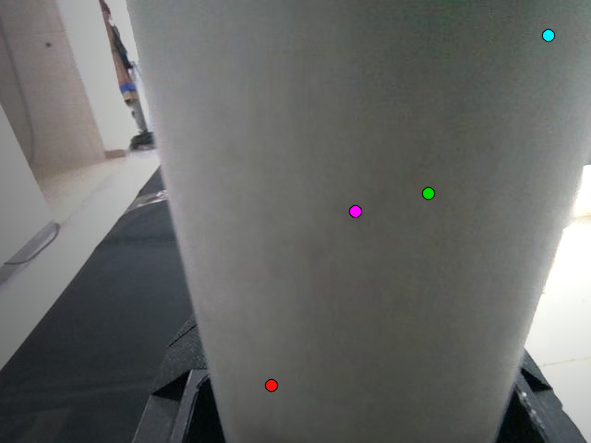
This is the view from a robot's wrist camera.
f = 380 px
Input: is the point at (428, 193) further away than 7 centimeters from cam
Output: Nope
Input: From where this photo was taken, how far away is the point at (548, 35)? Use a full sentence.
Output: Relative to the camera, the point at (548, 35) sits at a depth of 4.3 centimeters.
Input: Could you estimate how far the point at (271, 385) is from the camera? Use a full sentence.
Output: The distance from the camera to the point at (271, 385) is 6.0 centimeters.
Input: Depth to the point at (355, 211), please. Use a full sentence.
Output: The distance from the camera to the point at (355, 211) is 4.7 centimeters.
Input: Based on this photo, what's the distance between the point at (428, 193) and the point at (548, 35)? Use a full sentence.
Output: The actual distance between the point at (428, 193) and the point at (548, 35) is close to 2.2 centimeters.
